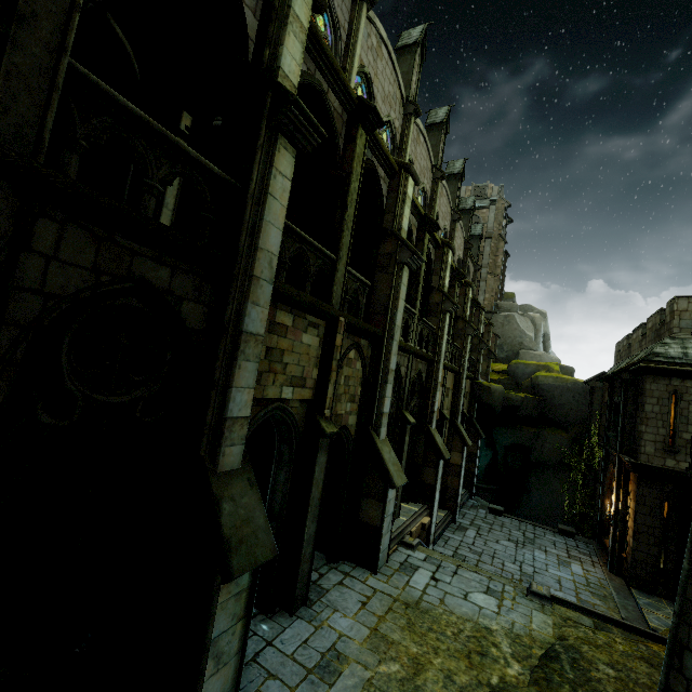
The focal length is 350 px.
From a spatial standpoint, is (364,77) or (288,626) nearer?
(288,626)

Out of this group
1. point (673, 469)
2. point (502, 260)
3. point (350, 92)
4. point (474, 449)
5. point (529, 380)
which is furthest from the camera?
point (502, 260)

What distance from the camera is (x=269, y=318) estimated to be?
6480 millimetres

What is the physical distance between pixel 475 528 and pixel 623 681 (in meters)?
13.5

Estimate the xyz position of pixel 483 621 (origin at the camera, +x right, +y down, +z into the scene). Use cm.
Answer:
(328, 655, 823)

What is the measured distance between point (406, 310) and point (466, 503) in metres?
17.7

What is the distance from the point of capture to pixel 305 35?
6.31 meters

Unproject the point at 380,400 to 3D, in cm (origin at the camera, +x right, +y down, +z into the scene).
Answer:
(102, 164, 1038)

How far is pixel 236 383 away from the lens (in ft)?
17.3

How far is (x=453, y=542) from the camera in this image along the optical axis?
679 inches

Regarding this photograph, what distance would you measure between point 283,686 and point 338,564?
407 centimetres

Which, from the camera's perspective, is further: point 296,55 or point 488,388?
point 488,388

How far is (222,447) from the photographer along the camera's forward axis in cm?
514

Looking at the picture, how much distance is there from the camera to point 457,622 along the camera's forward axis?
8.04m

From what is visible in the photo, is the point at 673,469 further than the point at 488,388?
No

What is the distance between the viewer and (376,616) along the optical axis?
7809 mm

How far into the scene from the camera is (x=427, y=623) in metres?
7.84

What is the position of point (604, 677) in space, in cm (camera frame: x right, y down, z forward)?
(510, 653, 682)

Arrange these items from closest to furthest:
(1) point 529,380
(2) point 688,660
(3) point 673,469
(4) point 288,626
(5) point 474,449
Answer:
(2) point 688,660 < (4) point 288,626 < (3) point 673,469 < (5) point 474,449 < (1) point 529,380

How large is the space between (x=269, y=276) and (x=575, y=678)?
31.5 feet

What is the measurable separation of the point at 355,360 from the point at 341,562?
18.9 feet

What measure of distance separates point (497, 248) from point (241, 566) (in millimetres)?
45294

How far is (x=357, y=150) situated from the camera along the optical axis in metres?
8.54
